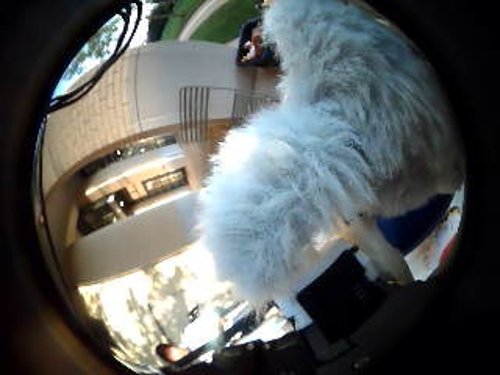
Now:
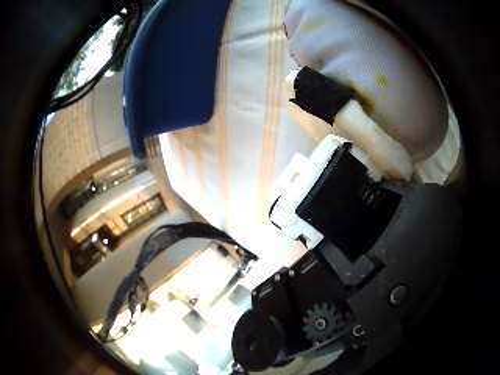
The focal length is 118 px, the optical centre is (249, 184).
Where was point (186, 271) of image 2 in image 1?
[198, 249]
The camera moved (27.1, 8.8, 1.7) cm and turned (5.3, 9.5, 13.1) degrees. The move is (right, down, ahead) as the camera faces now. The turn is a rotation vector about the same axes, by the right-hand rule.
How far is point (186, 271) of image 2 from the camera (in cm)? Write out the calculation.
Match in image 1: (198, 249)
Lens distortion: too large to triangulate
Depth by eye ≈ 228.8 cm
